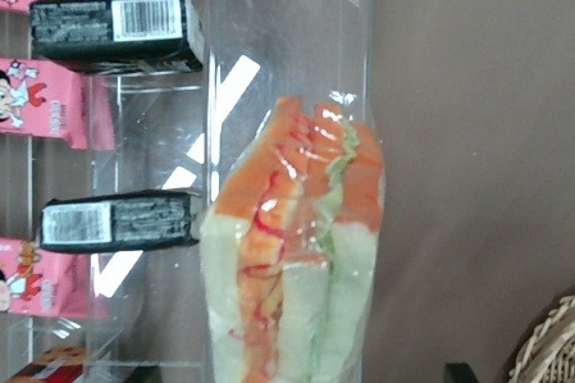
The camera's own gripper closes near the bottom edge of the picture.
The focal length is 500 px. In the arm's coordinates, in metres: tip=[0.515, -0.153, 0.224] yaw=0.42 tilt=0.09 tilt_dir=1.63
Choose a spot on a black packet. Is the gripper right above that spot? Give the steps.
Black packet: pixel (106, 36)
Where the gripper would land: (309, 352)
Error right in the picture ≈ -0.095 m
Error up in the picture ≈ 0.130 m
Picture right, in the arm's axes = (cos(yaw), sin(yaw)) = (cos(0.42), sin(0.42)) = (0.913, 0.408)
Picture up, in the arm's axes = (-sin(yaw), cos(yaw)) = (-0.408, 0.913)
Move = error right × picture right + error up × picture up = -0.095 × (0.913, 0.408) + 0.130 × (-0.408, 0.913) = (-0.140, 0.080) m
New position = tip + move = (0.515, -0.153) + (-0.140, 0.080) = (0.375, -0.073) m
Distance to move = √((-0.140)² + 0.080²) = 0.161 m
Lined up (within 0.02 m)? 0.161 ≥ 0.02, so no
